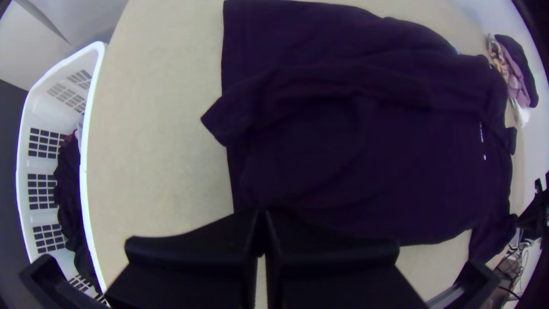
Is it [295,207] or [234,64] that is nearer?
[295,207]

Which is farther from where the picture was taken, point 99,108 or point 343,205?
point 99,108

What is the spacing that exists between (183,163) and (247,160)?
0.07 metres

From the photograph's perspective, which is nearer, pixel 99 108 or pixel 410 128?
pixel 410 128

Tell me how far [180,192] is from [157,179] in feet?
0.10

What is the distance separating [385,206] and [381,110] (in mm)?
94

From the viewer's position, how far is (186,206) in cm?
17.8

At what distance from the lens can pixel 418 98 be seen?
152 mm

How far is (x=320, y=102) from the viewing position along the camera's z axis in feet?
0.54

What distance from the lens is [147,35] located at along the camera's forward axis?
0.20 meters

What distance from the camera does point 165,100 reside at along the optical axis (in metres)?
0.19

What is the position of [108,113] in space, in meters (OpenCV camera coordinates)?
(-0.190, -0.056, 0.189)

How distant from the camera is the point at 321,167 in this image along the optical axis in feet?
0.52

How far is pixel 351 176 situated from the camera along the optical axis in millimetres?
161

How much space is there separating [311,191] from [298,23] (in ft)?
0.58

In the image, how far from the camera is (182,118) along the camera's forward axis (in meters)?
0.18

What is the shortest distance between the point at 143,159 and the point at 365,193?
22.3 centimetres

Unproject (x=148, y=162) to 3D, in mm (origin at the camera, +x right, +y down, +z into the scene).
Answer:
(-117, 5, 182)

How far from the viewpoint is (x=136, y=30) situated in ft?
0.66

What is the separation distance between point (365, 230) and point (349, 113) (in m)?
0.11

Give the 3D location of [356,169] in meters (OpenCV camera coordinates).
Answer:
(0.085, 0.010, 0.161)
